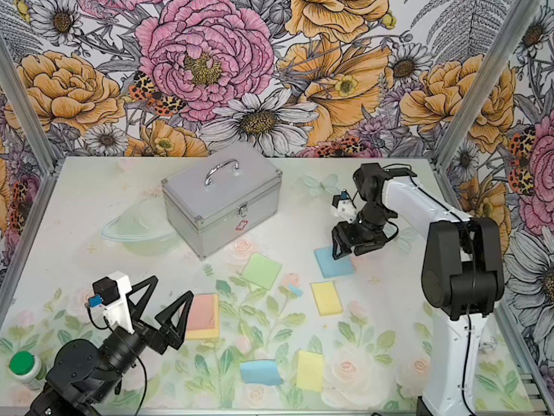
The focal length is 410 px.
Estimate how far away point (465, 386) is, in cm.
63.0
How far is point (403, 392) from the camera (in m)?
0.825
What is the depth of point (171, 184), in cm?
97.4
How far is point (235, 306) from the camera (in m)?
0.946
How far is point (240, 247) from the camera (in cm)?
104.9
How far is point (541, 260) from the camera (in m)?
0.891
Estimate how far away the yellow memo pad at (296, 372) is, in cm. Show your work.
Physical size ≈ 8.0 cm
Opposite edges: (296, 392), (297, 351)
Apparent size = √((297 − 296)² + (392 − 351)²) = 41 px
Depth = focal length × physical size / apparent size = 410 × 8.0 / 41 = 80.0 cm
